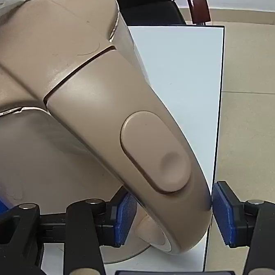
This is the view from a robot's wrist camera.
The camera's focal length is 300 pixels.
Distance of the tan electric kettle @ (46, 98) from the lens, in inches? A rough figure will do.
4
Distance of the white table @ (181, 65) from the lens, in inches? A rough figure will do.
18
Distance of the surface at (75, 174) from the lens, in inches? A rough figure will do.
6
